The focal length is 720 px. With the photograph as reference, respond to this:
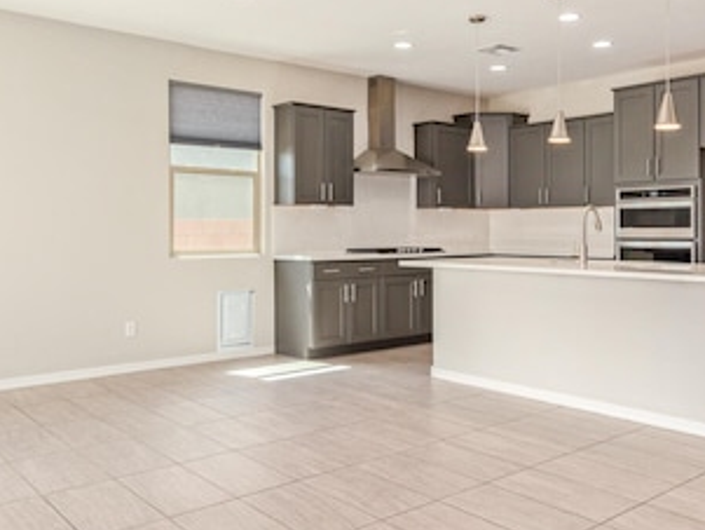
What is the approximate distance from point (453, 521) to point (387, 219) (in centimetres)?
530

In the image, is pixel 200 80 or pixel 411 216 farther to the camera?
pixel 411 216

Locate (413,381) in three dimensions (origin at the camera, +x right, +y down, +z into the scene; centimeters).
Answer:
(51, 93, 587)

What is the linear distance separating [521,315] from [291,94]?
3449mm

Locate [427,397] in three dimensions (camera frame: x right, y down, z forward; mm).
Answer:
(559, 956, 5298)

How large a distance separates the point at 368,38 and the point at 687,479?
170 inches

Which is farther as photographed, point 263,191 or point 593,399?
point 263,191

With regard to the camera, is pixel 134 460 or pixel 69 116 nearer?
pixel 134 460

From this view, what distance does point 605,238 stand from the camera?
7.64m

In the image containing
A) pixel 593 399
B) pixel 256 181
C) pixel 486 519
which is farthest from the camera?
pixel 256 181

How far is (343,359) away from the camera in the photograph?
6.90 meters

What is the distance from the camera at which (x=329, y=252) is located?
752 cm

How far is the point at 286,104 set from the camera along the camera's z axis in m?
7.03

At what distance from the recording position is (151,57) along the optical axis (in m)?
6.38

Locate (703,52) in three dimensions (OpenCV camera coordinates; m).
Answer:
(3.31, -1.99, 6.48)

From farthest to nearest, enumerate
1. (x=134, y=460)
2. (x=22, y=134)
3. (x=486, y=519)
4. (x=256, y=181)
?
1. (x=256, y=181)
2. (x=22, y=134)
3. (x=134, y=460)
4. (x=486, y=519)

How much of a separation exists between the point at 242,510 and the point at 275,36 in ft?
13.9

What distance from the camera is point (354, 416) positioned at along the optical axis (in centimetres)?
482

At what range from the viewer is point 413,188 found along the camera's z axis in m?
8.34

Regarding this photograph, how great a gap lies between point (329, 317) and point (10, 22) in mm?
3591

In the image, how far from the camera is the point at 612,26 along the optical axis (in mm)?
5696

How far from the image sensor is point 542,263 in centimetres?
536

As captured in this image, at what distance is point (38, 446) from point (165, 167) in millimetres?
2896
